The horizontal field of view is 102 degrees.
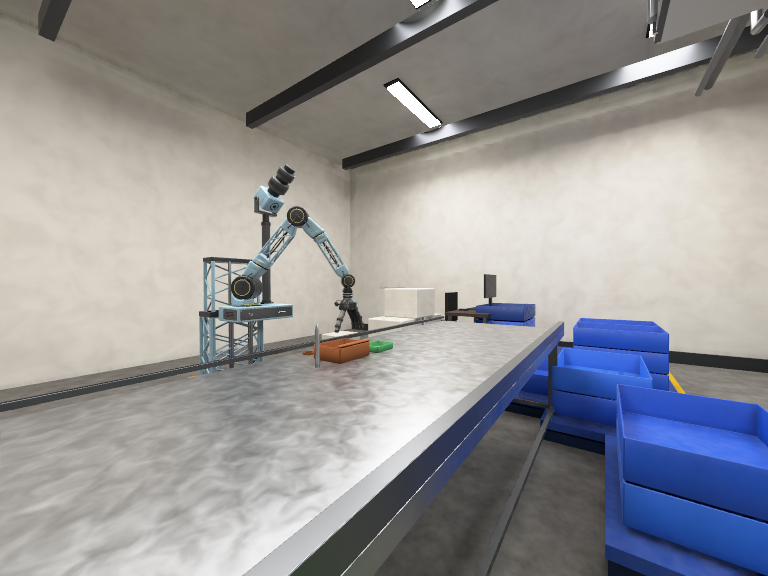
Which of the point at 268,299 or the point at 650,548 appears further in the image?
the point at 268,299

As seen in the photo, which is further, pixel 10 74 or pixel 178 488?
pixel 10 74

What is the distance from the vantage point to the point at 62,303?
402.0 centimetres

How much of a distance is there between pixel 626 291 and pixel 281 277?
21.131 feet

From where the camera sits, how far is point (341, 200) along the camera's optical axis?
27.139ft

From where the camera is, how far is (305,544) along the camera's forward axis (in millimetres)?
353

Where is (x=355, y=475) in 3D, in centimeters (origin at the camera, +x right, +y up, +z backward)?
(-5.3, -35.1, -57.9)

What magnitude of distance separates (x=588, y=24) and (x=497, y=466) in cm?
507.4

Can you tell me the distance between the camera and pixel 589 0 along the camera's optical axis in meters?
3.481

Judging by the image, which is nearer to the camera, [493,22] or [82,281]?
[493,22]

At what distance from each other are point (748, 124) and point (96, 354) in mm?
9583

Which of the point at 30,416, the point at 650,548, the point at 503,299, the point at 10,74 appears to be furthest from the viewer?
the point at 503,299

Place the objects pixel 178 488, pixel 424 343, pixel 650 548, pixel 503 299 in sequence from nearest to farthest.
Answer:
pixel 178 488 < pixel 650 548 < pixel 424 343 < pixel 503 299

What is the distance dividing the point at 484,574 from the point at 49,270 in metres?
5.546

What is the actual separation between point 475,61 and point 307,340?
19.040 feet

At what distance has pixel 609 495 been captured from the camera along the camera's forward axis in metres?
1.501

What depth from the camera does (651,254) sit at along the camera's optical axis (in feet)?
16.044

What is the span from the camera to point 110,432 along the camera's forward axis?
0.753 m

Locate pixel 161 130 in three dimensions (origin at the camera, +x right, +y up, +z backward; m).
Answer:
(-3.535, 2.502, -4.913)

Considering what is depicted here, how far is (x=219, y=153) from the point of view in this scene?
5.652 m

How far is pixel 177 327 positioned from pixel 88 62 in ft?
12.733

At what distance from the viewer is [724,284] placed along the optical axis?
443.2cm

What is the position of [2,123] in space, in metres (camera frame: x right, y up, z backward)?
(-4.462, 1.924, -3.617)
